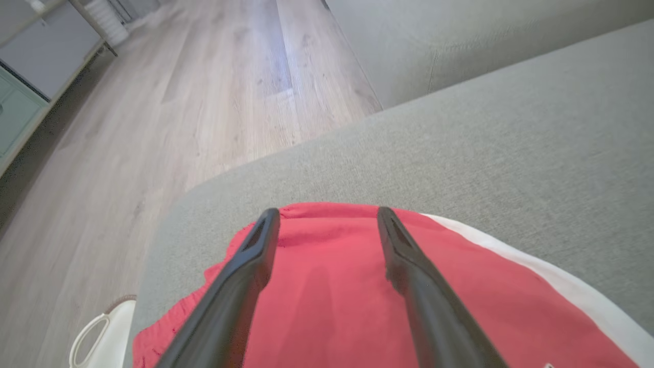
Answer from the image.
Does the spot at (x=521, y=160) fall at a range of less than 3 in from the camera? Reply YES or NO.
NO
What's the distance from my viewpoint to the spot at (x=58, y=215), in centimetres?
Measured from the camera, the spot at (x=58, y=215) is 103 cm away.
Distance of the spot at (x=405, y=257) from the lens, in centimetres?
The spot at (x=405, y=257) appears at a camera distance of 8 cm.
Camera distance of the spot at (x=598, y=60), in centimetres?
From where the picture was taken, the spot at (x=598, y=60) is about 25 cm away.
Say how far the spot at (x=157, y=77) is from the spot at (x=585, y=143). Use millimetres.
The straight-line distance between the spot at (x=157, y=77) and the spot at (x=585, y=143) is 1947 mm.
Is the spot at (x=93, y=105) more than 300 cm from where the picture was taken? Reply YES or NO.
NO
